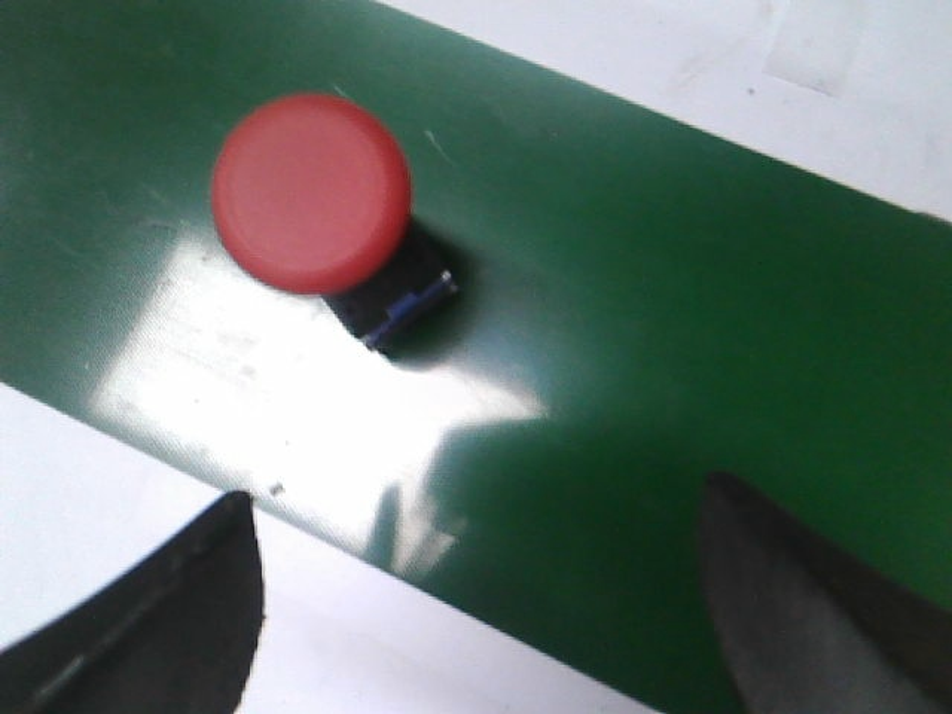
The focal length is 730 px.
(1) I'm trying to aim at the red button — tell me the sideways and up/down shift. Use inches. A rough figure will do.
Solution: Approximately 1 inch left and 2 inches up.
